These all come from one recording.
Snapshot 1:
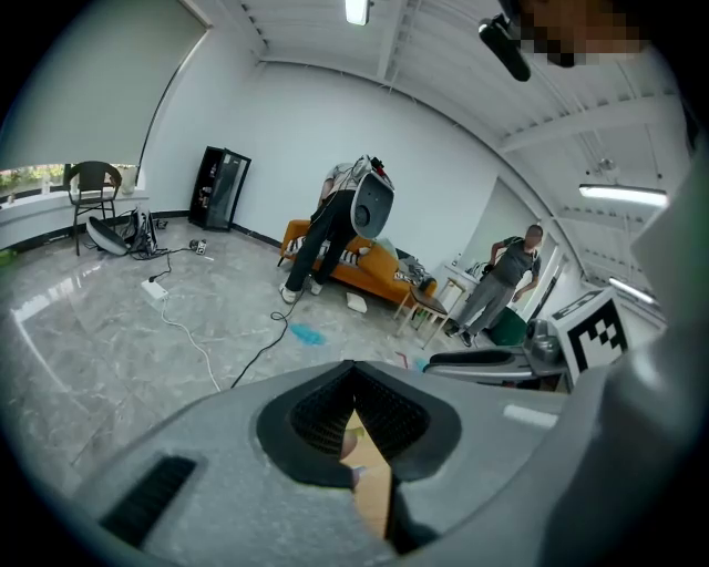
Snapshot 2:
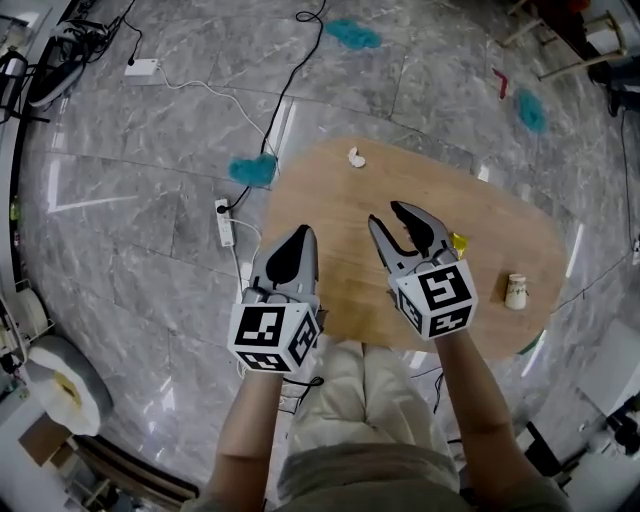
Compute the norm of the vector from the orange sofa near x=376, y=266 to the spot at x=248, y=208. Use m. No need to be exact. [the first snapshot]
They're about 1.9 meters apart.
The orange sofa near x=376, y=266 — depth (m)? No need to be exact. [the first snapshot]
Estimated at 1.6 meters.
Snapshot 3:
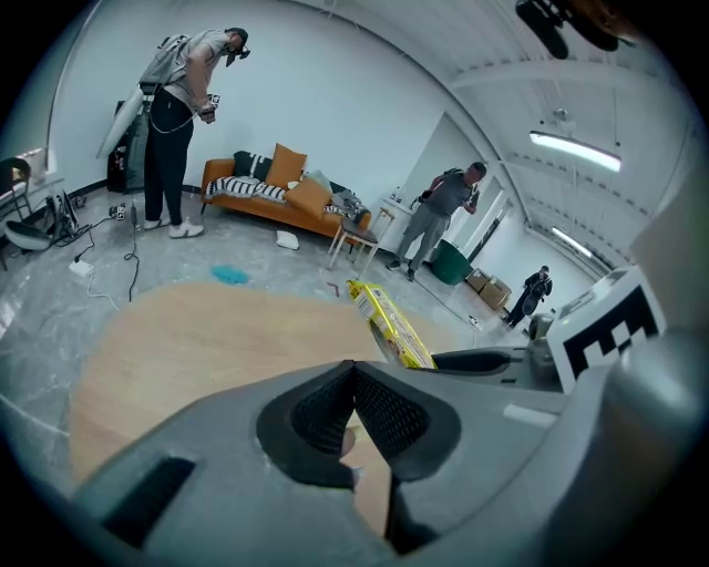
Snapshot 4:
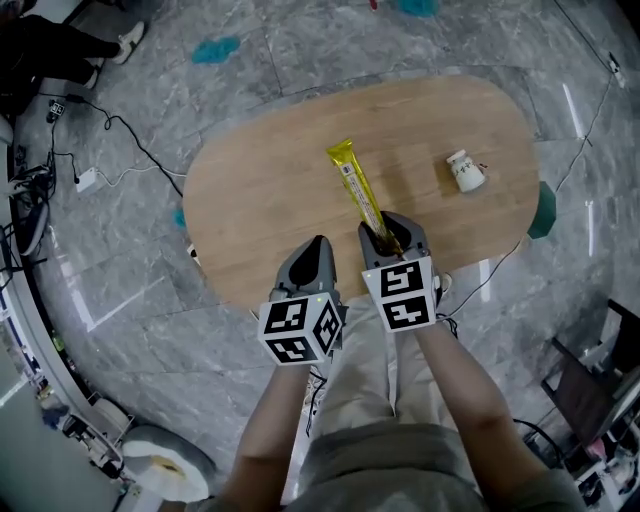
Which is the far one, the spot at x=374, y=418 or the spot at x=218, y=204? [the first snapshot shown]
The spot at x=218, y=204 sits farther back.
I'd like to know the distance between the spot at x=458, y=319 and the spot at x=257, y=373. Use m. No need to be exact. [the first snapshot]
Roughly 2.2 meters.
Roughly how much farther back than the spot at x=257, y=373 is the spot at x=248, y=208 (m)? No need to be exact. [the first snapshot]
Around 1.4 meters deeper.
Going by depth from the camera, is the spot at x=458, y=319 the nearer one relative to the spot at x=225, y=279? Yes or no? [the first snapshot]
no
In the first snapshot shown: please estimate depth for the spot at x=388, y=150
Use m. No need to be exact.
Roughly 1.8 meters.
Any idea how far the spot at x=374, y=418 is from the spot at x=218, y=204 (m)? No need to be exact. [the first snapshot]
Straight line: 2.6 meters.
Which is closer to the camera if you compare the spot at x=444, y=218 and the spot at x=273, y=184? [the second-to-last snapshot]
The spot at x=273, y=184 is the nearer one.
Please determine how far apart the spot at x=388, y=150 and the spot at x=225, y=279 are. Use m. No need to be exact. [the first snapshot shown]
Straight line: 2.3 meters.
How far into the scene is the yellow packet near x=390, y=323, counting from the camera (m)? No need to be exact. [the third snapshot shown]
0.2 meters or so.
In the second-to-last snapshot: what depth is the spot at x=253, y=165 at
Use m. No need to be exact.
Around 1.5 meters.
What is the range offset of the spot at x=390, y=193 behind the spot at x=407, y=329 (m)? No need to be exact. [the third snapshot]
Depth difference is 2.1 meters.
